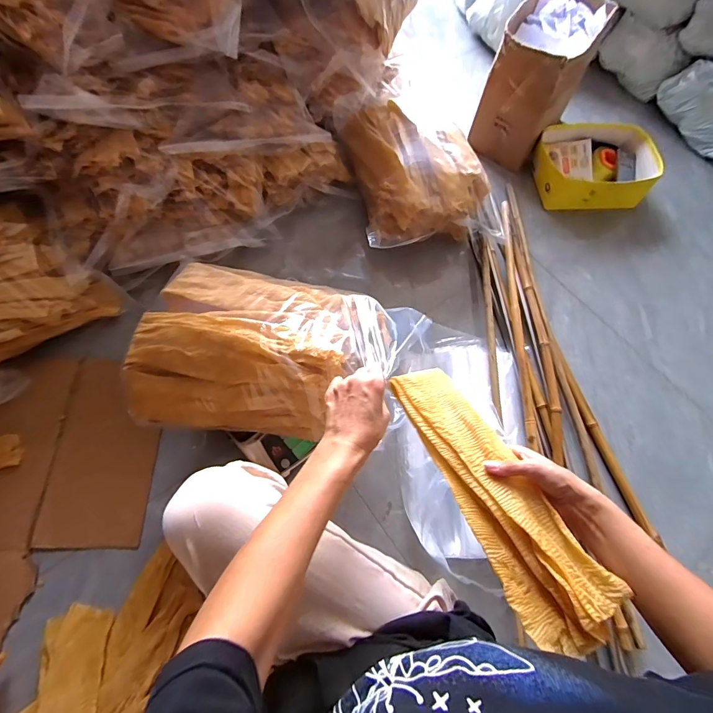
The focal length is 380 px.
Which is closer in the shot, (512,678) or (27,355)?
(512,678)

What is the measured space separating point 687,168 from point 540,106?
581mm

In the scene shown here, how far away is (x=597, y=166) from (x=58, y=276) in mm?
1509

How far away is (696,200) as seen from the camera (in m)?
1.187

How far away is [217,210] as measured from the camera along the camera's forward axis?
955 mm

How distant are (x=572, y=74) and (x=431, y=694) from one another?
159.2 centimetres

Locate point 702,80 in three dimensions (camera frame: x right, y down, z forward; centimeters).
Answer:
(108.9, -87.0, 119.6)

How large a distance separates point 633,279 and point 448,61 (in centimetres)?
122.1

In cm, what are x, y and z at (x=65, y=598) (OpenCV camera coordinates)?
(-54.9, 45.7, 71.6)

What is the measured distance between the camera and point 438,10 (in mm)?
1618

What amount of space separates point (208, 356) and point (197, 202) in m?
0.536

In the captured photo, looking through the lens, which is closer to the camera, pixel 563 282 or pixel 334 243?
pixel 563 282

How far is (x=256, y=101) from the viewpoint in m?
0.949

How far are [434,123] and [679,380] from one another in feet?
4.548

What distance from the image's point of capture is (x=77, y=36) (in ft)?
2.424

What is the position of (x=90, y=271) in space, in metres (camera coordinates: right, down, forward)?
(-0.634, -0.203, 0.904)

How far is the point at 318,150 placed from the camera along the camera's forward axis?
102.3cm

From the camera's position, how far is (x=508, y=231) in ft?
3.445

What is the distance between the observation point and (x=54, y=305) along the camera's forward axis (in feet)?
2.732

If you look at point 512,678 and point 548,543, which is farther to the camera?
point 548,543

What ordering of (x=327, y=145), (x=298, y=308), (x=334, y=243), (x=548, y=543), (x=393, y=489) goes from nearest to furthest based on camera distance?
(x=548, y=543), (x=298, y=308), (x=393, y=489), (x=327, y=145), (x=334, y=243)

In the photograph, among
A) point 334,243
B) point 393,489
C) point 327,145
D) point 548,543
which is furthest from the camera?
point 334,243

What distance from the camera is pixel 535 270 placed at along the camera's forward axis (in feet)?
3.445
